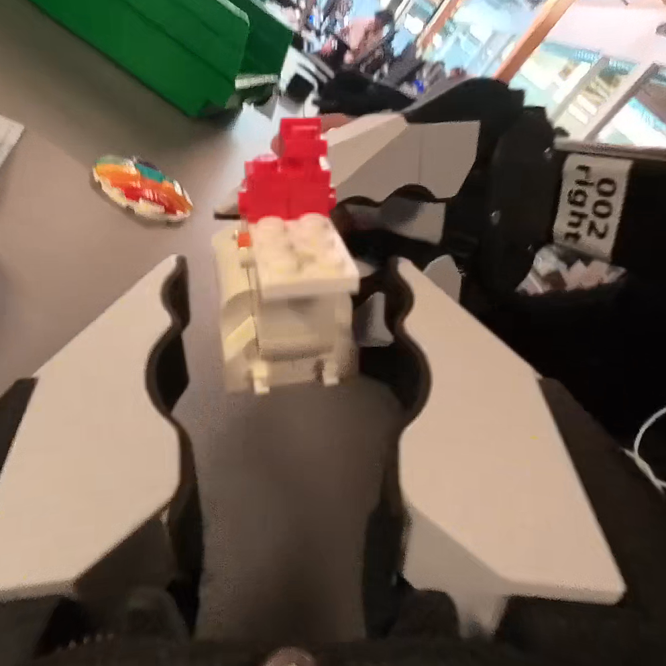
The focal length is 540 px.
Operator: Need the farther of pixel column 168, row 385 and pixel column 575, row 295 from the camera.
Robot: pixel column 575, row 295
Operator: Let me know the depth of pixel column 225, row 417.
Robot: about 232 millimetres
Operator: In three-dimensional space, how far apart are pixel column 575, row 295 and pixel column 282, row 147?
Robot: about 316 millimetres
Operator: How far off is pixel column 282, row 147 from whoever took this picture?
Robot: about 108 millimetres
